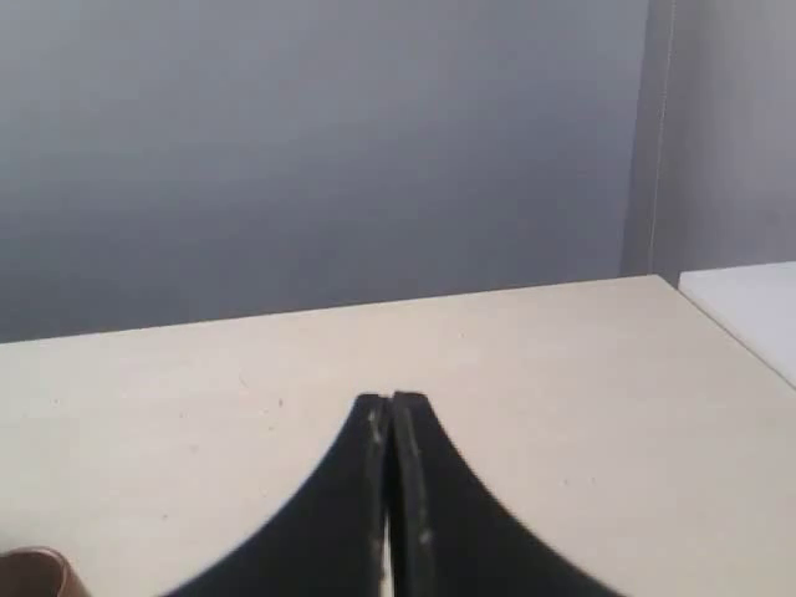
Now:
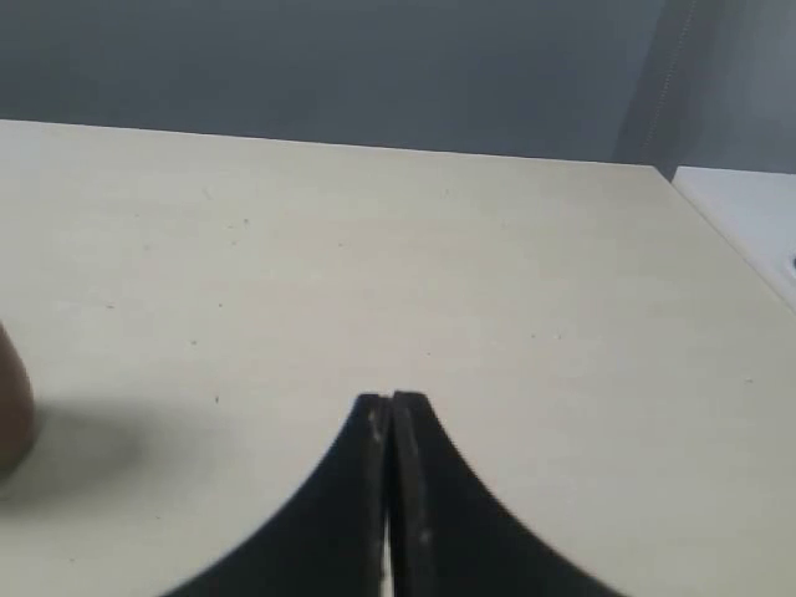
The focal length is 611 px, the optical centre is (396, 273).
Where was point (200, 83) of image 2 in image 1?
[227, 262]
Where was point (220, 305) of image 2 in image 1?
[266, 495]
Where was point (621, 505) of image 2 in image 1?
out of view
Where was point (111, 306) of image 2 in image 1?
[168, 514]
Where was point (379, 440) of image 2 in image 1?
on the gripper
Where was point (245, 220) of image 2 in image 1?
[280, 400]
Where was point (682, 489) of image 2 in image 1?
out of view
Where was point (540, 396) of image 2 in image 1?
[582, 546]
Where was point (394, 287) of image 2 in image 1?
hidden
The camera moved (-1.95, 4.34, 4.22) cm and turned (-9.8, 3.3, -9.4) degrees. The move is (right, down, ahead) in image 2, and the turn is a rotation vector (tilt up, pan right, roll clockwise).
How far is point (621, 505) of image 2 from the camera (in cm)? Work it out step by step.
Match in image 1: out of view, so can't triangulate
Depth by eye ~ 32.6 cm
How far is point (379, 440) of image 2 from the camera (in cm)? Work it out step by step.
Match in image 1: it moves with the camera, so can't triangulate
Depth by eye ~ 9.5 cm
